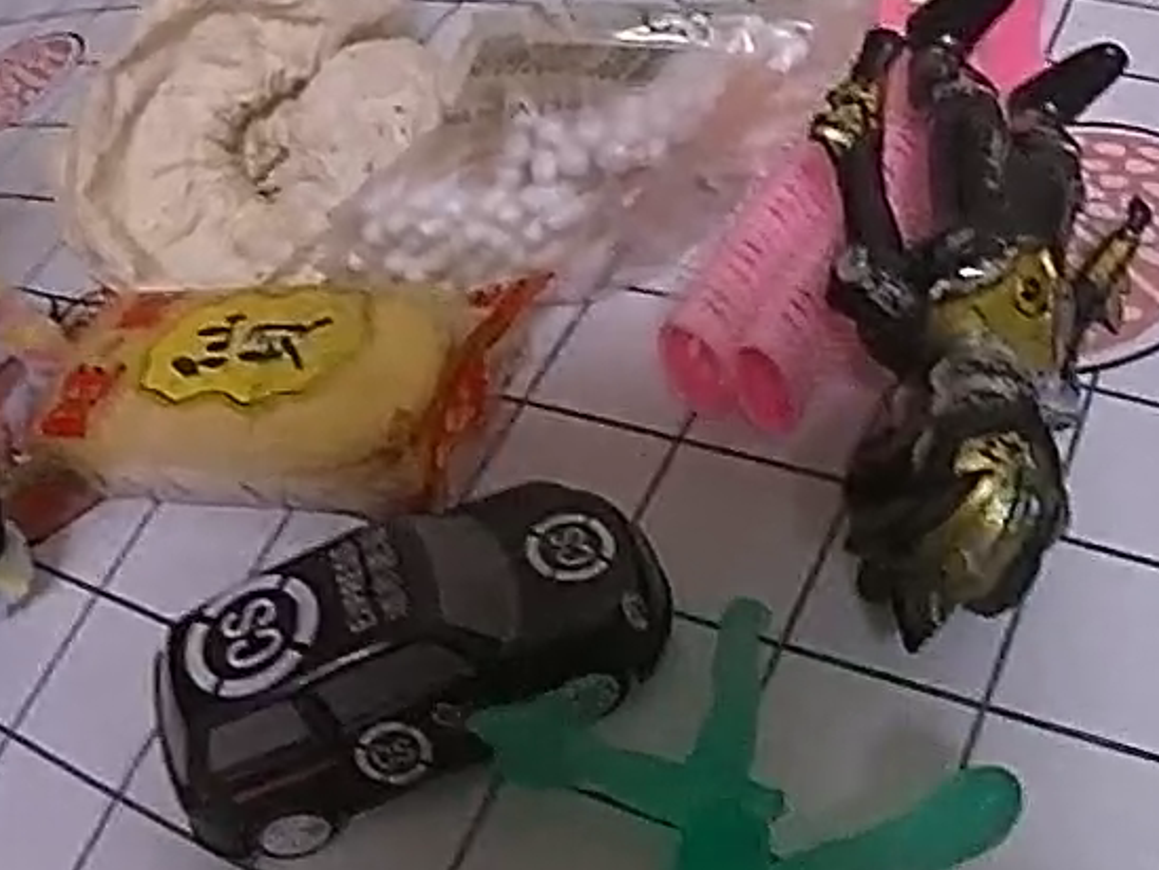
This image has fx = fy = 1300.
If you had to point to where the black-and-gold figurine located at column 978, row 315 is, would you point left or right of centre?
right
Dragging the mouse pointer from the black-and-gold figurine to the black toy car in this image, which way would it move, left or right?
left
